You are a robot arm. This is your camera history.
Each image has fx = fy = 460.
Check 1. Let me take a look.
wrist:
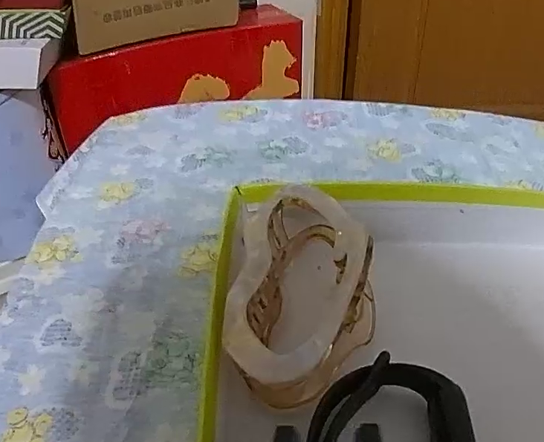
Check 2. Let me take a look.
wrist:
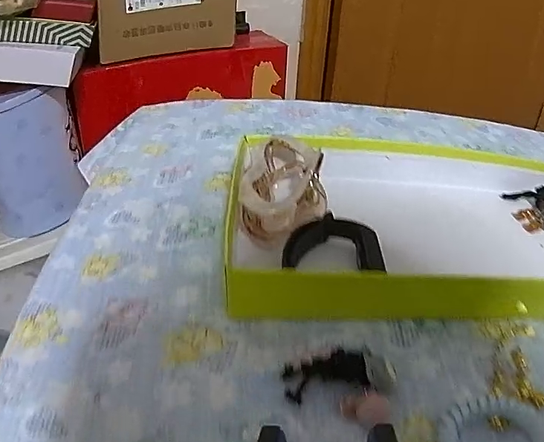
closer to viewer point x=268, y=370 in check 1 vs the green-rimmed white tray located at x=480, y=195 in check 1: Point x=268, y=370 in check 1.
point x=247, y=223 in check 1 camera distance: 6.9 in.
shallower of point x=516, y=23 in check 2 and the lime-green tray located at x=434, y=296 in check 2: The lime-green tray located at x=434, y=296 in check 2.
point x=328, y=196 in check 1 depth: 7.4 in.
